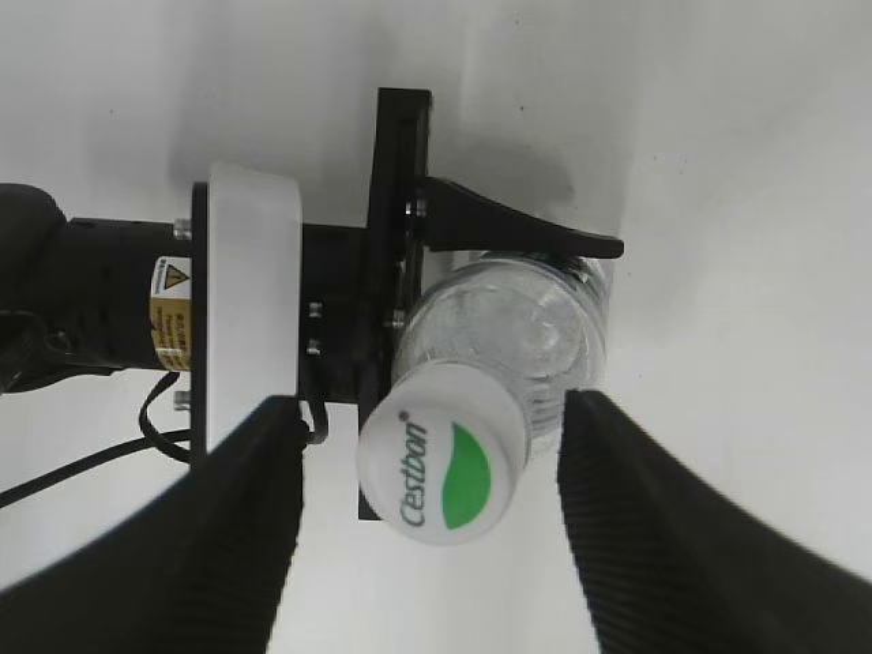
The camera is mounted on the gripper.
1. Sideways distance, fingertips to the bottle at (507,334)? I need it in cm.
For the fingers to line up with the bottle at (507,334), the hand should shift 2.0 cm to the right.
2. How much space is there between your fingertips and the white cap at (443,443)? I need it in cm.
The white cap at (443,443) lies roughly 0.8 cm from the fingertips.
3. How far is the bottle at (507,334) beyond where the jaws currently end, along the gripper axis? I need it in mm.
Along the tool axis, the bottle at (507,334) sits beyond the tool tip by 50 mm.
